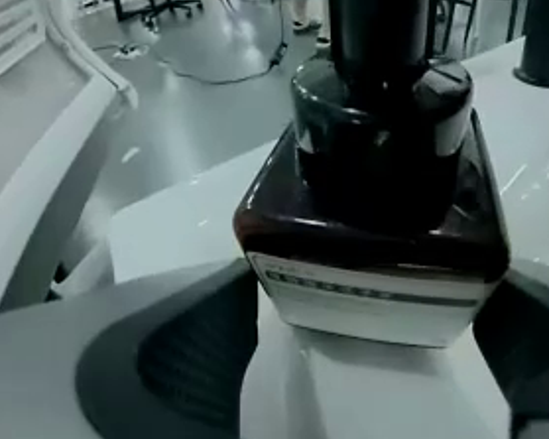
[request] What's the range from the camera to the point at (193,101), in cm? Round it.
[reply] I'd say 137 centimetres.
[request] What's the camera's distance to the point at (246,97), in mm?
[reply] Close to 1330 millimetres.
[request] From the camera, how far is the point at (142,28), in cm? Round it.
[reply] I'd say 248 centimetres.
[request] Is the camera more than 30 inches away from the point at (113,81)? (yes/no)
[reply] No
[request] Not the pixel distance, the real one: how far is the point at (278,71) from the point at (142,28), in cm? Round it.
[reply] They're about 193 centimetres apart.
